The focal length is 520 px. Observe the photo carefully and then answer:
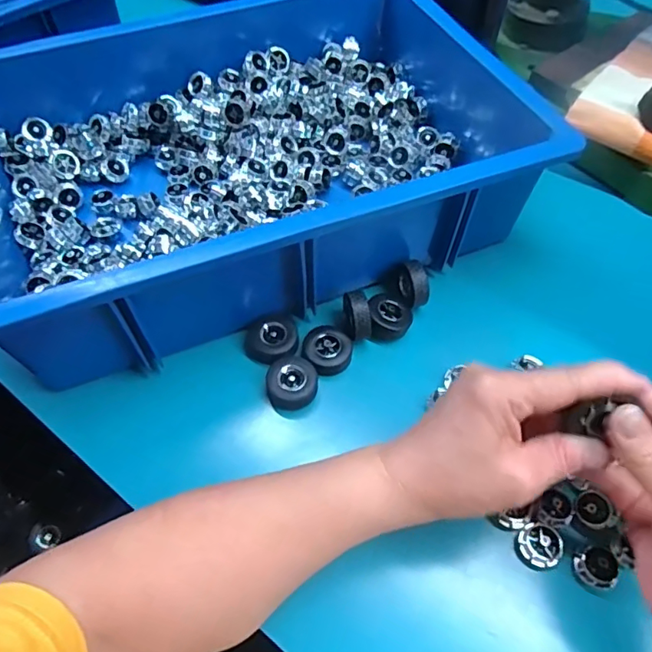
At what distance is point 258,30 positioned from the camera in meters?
0.550

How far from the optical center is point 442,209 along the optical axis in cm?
39.8

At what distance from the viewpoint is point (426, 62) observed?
21.86 inches

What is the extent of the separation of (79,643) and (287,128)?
436 mm

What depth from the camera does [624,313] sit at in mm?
543

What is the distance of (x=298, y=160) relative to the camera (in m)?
0.504

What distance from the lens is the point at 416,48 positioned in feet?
1.825

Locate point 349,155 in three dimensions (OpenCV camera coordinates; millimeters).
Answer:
(22, -166, 509)

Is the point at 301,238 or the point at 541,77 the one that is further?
the point at 541,77

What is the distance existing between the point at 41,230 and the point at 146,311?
0.181m

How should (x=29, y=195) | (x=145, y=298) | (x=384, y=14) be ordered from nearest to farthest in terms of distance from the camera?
1. (x=145, y=298)
2. (x=29, y=195)
3. (x=384, y=14)

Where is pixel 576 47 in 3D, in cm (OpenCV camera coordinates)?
(27.7, -30.8, 58.5)

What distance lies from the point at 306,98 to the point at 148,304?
1.007ft

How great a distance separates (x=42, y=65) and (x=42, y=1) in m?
0.100

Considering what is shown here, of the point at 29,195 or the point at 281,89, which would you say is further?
the point at 281,89

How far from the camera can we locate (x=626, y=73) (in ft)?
1.657

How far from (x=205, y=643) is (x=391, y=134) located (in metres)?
0.461

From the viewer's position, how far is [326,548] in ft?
0.911

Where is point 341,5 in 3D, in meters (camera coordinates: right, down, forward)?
(0.016, -0.345, 0.566)

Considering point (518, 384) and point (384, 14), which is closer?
point (518, 384)

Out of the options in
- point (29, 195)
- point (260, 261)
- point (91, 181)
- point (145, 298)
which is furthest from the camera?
point (91, 181)

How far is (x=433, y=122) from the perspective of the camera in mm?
547
